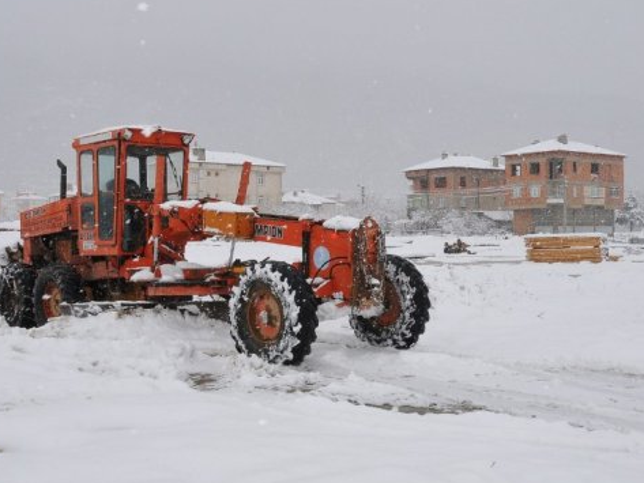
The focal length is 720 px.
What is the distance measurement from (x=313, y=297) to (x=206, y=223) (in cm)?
234

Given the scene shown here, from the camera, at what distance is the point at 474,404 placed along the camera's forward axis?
6.24 metres

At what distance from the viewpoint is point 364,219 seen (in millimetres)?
8286

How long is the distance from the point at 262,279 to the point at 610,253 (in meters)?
28.0

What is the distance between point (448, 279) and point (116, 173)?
921cm

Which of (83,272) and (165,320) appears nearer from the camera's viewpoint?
(165,320)

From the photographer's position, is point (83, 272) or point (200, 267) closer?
point (200, 267)

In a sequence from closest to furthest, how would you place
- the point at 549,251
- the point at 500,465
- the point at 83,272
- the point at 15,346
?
the point at 500,465
the point at 15,346
the point at 83,272
the point at 549,251

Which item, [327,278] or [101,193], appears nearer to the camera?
[327,278]

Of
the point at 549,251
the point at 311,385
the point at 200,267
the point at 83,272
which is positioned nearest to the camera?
the point at 311,385

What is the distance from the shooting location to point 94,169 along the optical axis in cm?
1085

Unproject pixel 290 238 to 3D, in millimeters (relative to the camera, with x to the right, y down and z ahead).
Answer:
(-376, -32, 8665)

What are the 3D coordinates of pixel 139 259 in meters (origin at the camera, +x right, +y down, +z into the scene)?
(-2.64, 0.26, 10.45)

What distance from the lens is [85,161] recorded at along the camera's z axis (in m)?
11.0

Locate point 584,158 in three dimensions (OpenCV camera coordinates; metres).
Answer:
(25.93, -8.19, 71.10)

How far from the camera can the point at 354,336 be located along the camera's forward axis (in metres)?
9.72

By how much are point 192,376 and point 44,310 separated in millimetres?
5086

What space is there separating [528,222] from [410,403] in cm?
6889

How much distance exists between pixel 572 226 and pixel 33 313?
6570cm

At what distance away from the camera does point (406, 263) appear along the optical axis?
8.85 metres

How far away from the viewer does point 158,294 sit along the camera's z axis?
31.8 feet

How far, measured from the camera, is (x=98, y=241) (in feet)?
35.7

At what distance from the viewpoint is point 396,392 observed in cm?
665
